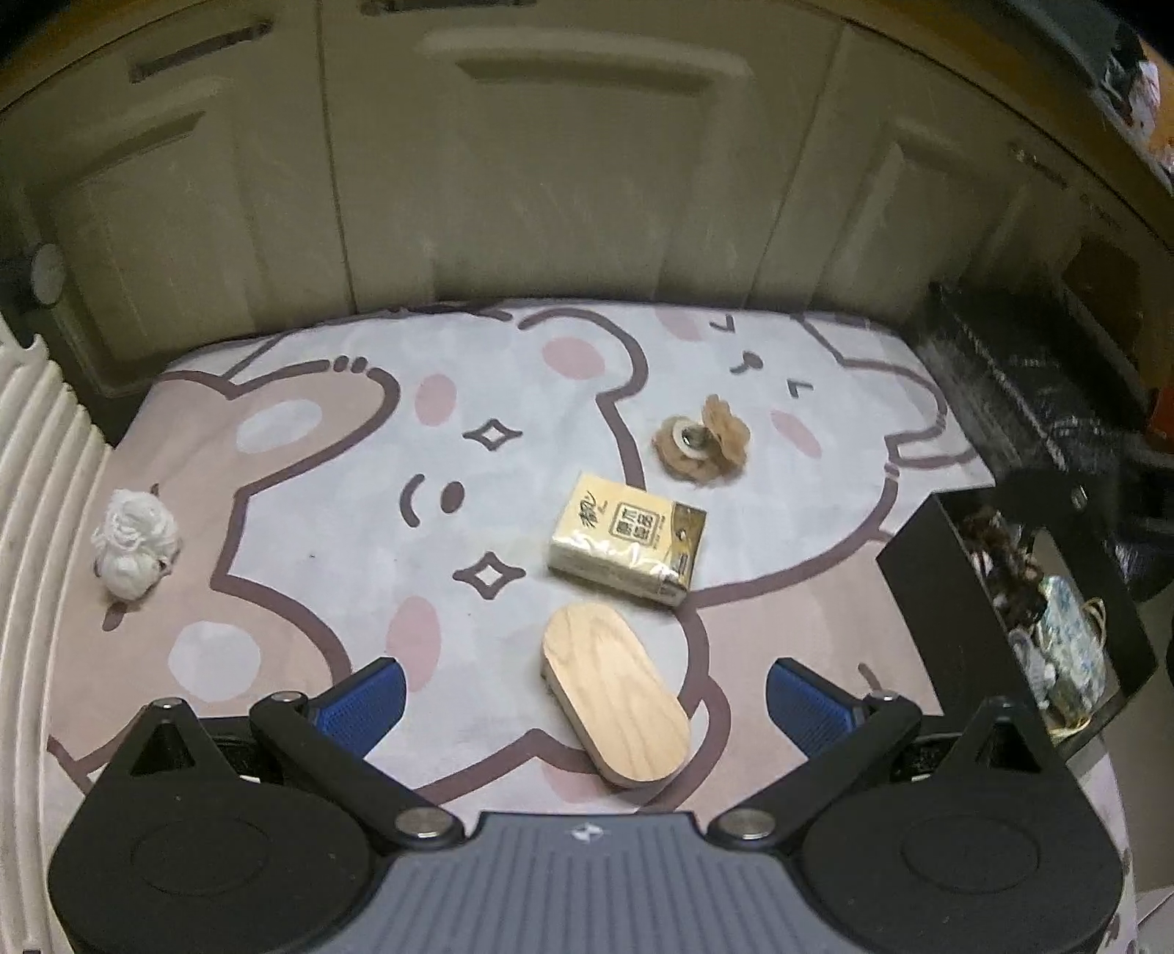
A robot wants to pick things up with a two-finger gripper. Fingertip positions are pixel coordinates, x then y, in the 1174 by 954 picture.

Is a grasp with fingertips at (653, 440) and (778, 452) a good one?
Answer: No

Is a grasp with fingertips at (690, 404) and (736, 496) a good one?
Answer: Yes

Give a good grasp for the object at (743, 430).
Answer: [[704, 487], [737, 412]]

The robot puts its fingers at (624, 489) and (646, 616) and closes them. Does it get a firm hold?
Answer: Yes

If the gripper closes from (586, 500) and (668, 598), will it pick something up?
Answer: No

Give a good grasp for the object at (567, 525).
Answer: [[546, 532], [707, 552]]

